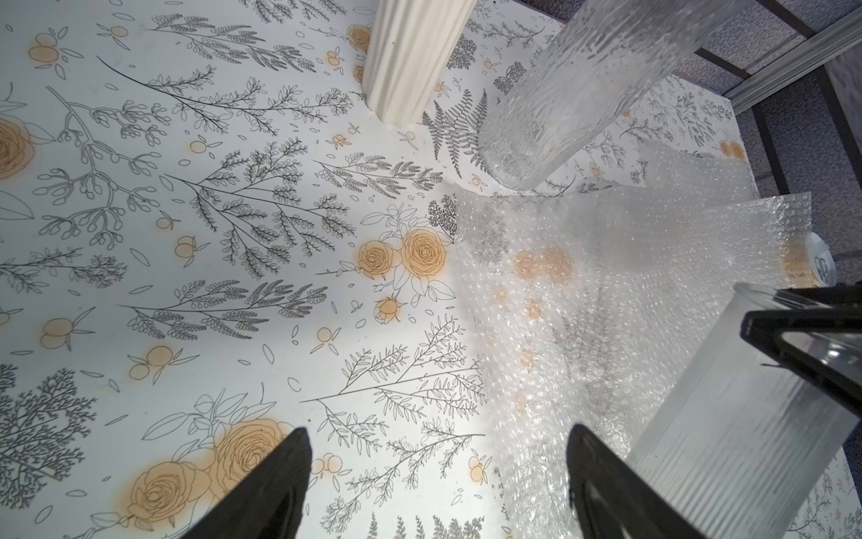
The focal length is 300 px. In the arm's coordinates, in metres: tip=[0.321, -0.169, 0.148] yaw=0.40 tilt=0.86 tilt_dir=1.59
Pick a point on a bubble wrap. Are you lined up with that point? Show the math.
Bubble wrap: at (582, 288)
Where the gripper would land if it went straight down: (360, 403)
Gap right in the image ≈ 0.219 m
Gap up in the image ≈ 0.094 m
Image right, in the arm's axes = (cos(yaw), sin(yaw)) = (cos(0.40), sin(0.40)) = (0.921, 0.389)
Image up, in the arm's axes = (-sin(yaw), cos(yaw)) = (-0.389, 0.921)
Move = gap right × image right + gap up × image up = 0.219 × (0.921, 0.389) + 0.094 × (-0.389, 0.921) = (0.165, 0.172) m
New position = tip + move = (0.321, -0.169) + (0.165, 0.172) = (0.486, 0.003) m
Distance to move = √(0.165² + 0.172²) = 0.238 m
Lined up (within 0.02 m)? 0.238 ≥ 0.02, so no
